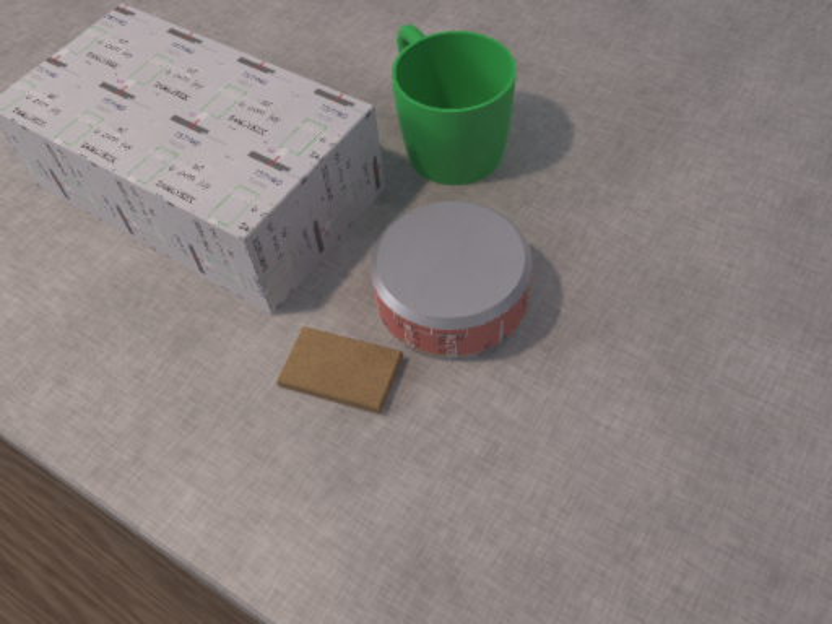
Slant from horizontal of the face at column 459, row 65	86 degrees
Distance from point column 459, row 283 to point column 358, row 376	7.0 cm
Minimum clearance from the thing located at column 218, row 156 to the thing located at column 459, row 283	3.6 cm
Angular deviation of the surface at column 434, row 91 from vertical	6 degrees
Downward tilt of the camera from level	55 degrees
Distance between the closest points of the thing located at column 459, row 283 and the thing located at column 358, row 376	0.5 cm
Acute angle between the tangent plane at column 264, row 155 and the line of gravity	90 degrees
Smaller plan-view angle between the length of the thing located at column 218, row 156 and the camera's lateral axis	33 degrees
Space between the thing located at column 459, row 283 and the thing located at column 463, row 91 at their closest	3.7 cm
